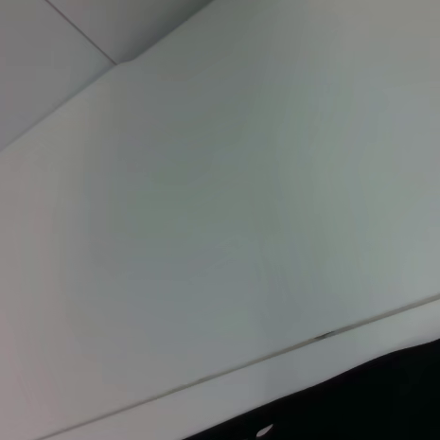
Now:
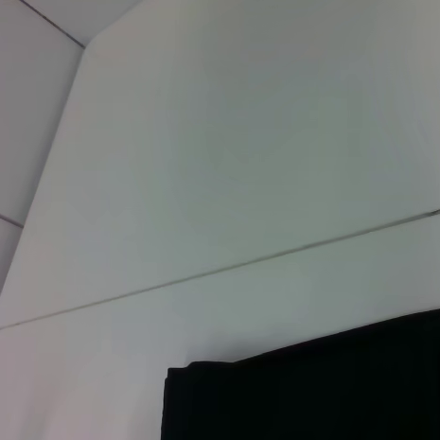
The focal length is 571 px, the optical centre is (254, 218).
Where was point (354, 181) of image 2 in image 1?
[244, 306]
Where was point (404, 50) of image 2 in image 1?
[283, 174]
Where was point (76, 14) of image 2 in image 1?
out of view
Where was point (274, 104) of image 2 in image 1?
[163, 229]
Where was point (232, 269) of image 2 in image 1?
[121, 413]
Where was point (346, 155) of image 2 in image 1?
[235, 279]
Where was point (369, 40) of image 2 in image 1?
[250, 164]
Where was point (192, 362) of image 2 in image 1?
out of view
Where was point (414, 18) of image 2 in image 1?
[290, 144]
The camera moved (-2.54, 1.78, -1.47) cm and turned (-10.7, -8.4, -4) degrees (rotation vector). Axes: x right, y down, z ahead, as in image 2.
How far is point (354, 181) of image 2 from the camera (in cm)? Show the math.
Match in image 1: (244, 306)
Lens distortion: small
Without the rotation = (244, 306) rotated by (10.7, 8.4, 4) degrees = (326, 201)
Parallax in x = 326 - 354 = -28 px
Pixels from centre = 326 - 254 = 72 px
Depth = (focal length × move right - pixels from centre × move ahead) / parallax = (571 × (-2.54) - 72 × (-1.47)) / (-28) = (-1450.34 - (-105.84)) / (-28) = -1344.5 / (-28) = 48.0 cm
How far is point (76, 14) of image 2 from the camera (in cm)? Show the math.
Match in image 1: out of view, so can't triangulate
Estimated depth ≈ 107.4 cm
